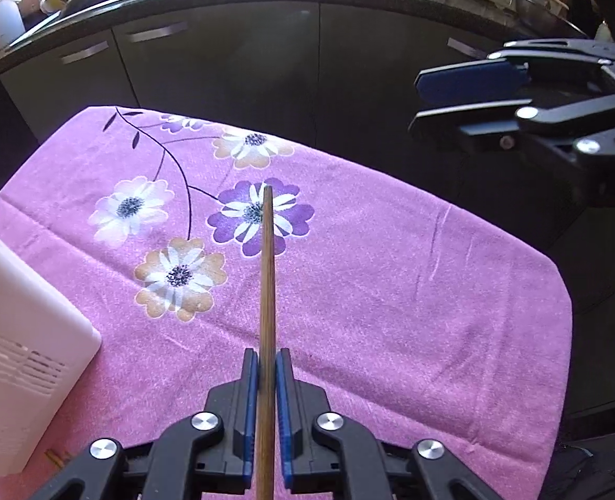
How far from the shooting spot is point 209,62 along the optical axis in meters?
0.541

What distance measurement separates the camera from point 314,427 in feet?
0.243

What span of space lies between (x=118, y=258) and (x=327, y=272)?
0.487ft

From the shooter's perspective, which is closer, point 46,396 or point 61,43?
point 46,396

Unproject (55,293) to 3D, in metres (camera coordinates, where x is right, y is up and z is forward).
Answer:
(-0.136, -0.021, 0.135)

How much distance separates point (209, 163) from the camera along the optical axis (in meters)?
0.258

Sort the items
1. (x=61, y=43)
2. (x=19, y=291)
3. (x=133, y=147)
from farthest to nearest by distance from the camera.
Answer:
(x=61, y=43), (x=133, y=147), (x=19, y=291)

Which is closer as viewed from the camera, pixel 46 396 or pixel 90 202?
pixel 46 396

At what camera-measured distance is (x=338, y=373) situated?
17.2cm

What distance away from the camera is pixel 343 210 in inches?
9.26

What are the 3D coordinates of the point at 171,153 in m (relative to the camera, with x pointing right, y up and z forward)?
(-0.121, 0.091, 0.266)

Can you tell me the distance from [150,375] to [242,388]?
0.355ft

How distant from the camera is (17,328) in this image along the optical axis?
0.099 meters

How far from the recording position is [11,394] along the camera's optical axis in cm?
10.0

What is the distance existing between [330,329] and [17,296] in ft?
0.551

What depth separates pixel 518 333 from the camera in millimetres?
190

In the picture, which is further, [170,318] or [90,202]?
[90,202]

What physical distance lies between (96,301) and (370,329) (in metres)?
0.184

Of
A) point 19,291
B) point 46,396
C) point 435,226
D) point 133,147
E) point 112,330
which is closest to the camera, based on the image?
point 19,291

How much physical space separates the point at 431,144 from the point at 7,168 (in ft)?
4.235

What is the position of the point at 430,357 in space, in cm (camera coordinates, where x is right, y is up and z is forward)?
(7.7, -6.4, 18.1)

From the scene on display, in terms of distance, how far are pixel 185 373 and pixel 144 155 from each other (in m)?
0.206

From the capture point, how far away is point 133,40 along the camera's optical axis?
0.460 metres
